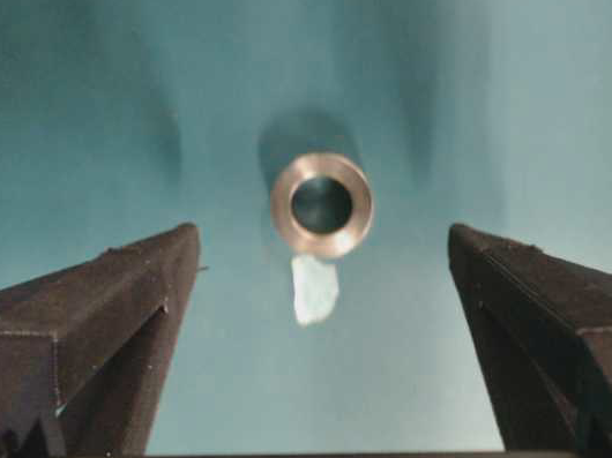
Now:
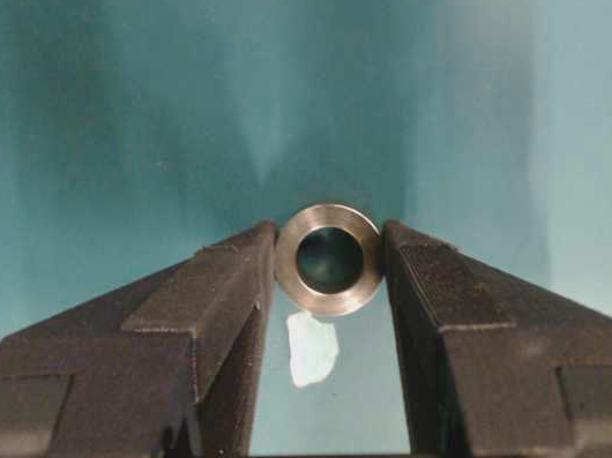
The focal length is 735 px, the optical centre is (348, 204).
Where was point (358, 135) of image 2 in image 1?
[358, 92]
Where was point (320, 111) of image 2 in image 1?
[323, 69]
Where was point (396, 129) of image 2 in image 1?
[393, 87]
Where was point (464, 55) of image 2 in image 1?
[456, 19]
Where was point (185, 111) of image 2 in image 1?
[199, 68]
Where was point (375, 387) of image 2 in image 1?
[372, 325]
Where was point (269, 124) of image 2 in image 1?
[276, 81]
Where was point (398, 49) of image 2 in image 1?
[396, 12]
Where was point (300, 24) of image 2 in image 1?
out of view
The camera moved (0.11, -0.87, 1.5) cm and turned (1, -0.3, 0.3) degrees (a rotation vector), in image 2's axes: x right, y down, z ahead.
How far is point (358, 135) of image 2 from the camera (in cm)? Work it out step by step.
Match in image 1: (358, 92)
Lens distortion: small
With the camera's turn undone = (358, 92) rotated by (-1, 0.3, -0.3) degrees = (361, 105)
Shift in y = 105 - 135 = -30 px
Pixels from centre = 105 - 204 = -99 px
Depth = (focal length * move down - pixels from centre * move ahead) / shift = (735 * (-0.87) - (-99) * 1.5) / (-30) = (-639.45 - (-148.5)) / (-30) = -490.95 / (-30) = 16.4 cm
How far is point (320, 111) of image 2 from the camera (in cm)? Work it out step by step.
Match in image 1: (323, 69)
Lens distortion: small
With the camera's turn undone = (323, 69) rotated by (-1, 0.3, -0.3) degrees = (326, 82)
Shift in y = 82 - 111 = -29 px
Pixels from centre = 82 - 204 = -122 px
Depth = (focal length * move down - pixels from centre * move ahead) / shift = (735 * (-0.87) - (-122) * 1.5) / (-29) = (-639.45 - (-183)) / (-29) = -456.45 / (-29) = 15.7 cm
